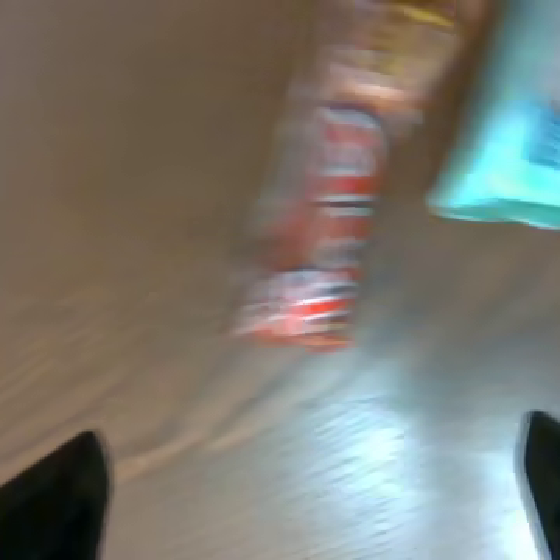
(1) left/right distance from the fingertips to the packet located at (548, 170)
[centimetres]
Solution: Estimate: 8.1 centimetres right.
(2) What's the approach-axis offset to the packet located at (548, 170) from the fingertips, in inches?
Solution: Looks like 3.7 inches.
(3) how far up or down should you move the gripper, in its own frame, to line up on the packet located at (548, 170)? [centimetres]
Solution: Move 3.5 centimetres up.
